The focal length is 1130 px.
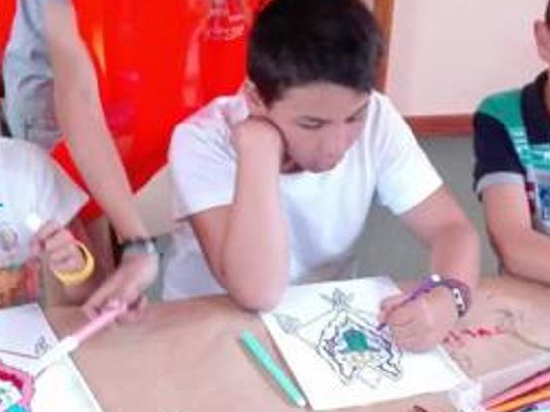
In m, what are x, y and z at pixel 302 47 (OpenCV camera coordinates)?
(0.03, -0.19, 1.35)

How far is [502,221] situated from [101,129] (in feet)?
1.81

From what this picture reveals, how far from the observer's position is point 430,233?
1.51m

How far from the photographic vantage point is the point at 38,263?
1464 millimetres

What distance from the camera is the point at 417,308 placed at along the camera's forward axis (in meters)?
1.27

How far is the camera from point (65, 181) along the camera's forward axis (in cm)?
150

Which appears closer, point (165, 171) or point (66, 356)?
point (66, 356)

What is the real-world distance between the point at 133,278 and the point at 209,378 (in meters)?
0.19

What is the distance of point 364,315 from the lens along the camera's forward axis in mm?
1310

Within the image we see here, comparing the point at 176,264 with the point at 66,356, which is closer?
the point at 66,356

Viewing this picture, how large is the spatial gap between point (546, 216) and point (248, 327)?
547 millimetres

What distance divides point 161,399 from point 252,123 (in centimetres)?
40

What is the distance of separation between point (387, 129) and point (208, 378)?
496 millimetres

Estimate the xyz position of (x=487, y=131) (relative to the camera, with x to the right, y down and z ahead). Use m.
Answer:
(0.30, -0.11, 1.61)

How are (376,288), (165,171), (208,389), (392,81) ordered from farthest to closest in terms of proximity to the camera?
(392,81) → (165,171) → (376,288) → (208,389)

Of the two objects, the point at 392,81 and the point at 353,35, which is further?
the point at 392,81

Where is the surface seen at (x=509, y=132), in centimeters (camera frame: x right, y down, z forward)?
(33, -10, 159)

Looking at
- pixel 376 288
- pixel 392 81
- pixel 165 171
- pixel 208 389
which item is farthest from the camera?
pixel 392 81

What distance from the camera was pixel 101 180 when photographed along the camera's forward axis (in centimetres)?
148

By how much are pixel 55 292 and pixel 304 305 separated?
0.40m

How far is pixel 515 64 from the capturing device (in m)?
3.48

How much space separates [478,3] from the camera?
3.36 metres

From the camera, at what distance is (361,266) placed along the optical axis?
2.65 metres
